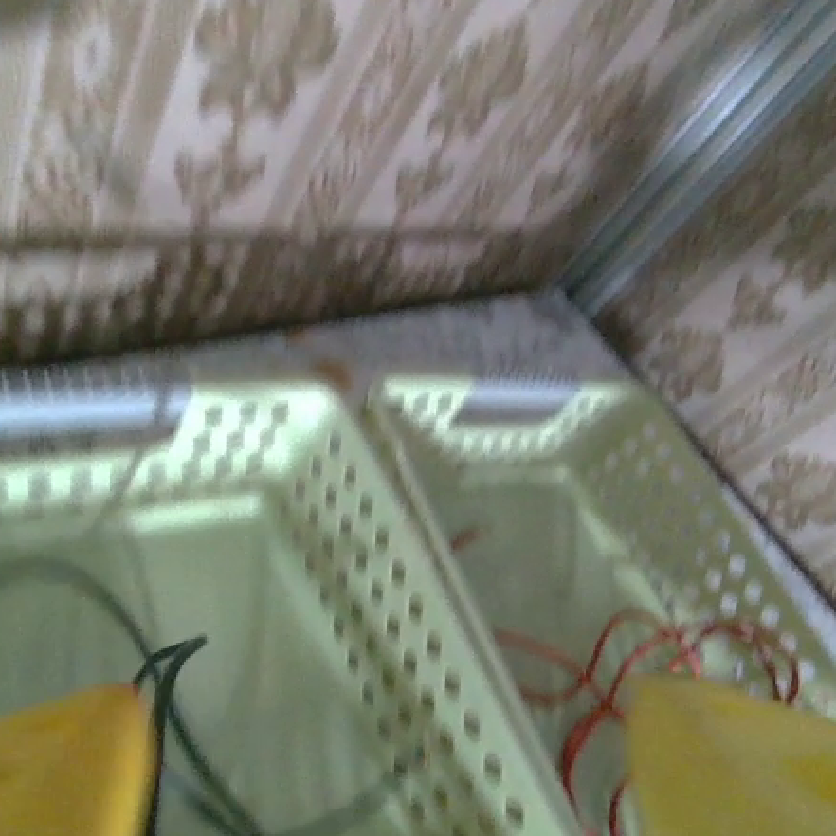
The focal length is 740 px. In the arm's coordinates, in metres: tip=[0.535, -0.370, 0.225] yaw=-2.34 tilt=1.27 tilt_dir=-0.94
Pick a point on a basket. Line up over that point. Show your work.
Basket: pixel (249, 526)
Going straight down, the gripper lands: below the picture
Gap right in the picture ≈ 0.029 m
Gap up in the picture ≈ 0.170 m
Picture right, in the arm's axes = (cos(yaw), sin(yaw)) = (cos(-2.34), sin(-2.34)) = (-0.696, -0.718)
Picture up, in the arm's axes = (-sin(yaw), cos(yaw)) = (0.718, -0.696)
Move = gap right * picture right + gap up * picture up = 0.029 * (-0.696, -0.718) + 0.170 * (0.718, -0.696) = (0.102, -0.139) m
Target = tip + move = (0.535, -0.370) + (0.102, -0.139) = (0.637, -0.509) m
Length of the move = sqrt(0.102^2 + (-0.139)^2) = 0.172 m
Lined up to begin with (within 0.02 m)? 0.172 >= 0.02, so no
